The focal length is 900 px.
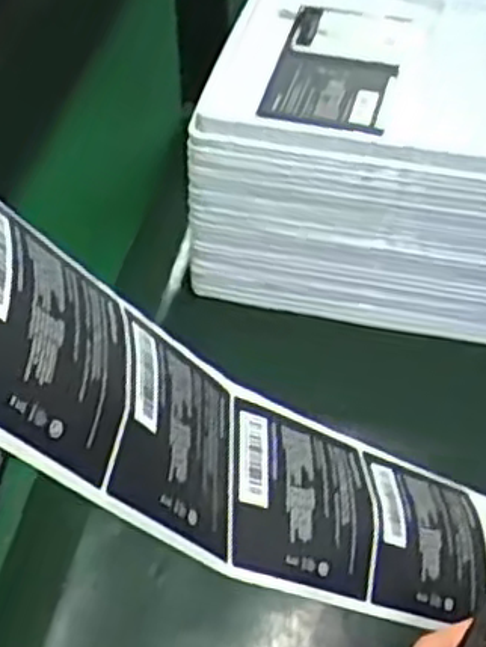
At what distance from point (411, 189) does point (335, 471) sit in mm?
270

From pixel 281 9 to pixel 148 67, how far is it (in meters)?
0.45

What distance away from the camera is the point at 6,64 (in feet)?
4.04

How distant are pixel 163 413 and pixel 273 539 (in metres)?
0.08

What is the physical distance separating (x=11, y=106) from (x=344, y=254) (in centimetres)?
76.9

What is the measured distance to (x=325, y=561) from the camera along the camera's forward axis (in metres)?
0.39

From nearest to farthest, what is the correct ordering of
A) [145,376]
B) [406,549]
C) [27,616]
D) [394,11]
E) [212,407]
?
[145,376] → [212,407] → [406,549] → [27,616] → [394,11]

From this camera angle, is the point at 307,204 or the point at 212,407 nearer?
the point at 212,407

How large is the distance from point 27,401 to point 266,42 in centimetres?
58.4

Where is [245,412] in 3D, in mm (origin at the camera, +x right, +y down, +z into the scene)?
(1, 40, 403)

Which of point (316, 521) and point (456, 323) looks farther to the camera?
point (456, 323)

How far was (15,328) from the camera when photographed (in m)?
0.27

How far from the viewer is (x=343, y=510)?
16.07 inches

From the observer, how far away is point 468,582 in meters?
0.44

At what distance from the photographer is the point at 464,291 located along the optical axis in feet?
2.23

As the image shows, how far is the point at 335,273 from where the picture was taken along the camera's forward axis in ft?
2.25

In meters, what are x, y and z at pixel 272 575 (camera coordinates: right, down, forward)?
(0.012, 0.106, 0.370)

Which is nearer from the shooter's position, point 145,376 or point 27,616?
point 145,376

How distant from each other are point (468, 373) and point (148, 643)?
33.3 cm

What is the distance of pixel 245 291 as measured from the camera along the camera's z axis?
0.72 meters

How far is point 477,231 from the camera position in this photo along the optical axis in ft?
2.10

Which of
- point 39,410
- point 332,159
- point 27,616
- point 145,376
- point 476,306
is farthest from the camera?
point 476,306

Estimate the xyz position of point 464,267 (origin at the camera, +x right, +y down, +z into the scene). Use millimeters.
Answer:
(161, -40, 664)
